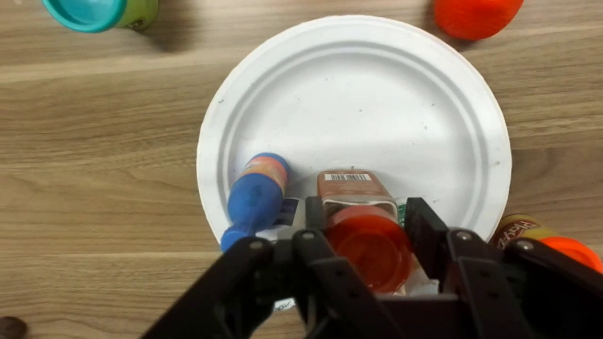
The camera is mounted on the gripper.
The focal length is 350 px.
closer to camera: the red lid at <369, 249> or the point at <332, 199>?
the red lid at <369, 249>
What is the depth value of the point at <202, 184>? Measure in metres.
0.257 m
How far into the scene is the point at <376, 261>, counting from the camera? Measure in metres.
0.155 m
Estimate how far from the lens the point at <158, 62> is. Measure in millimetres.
254 mm
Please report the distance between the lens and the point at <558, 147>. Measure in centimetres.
24.0 cm
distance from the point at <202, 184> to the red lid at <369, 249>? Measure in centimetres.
14.8 cm
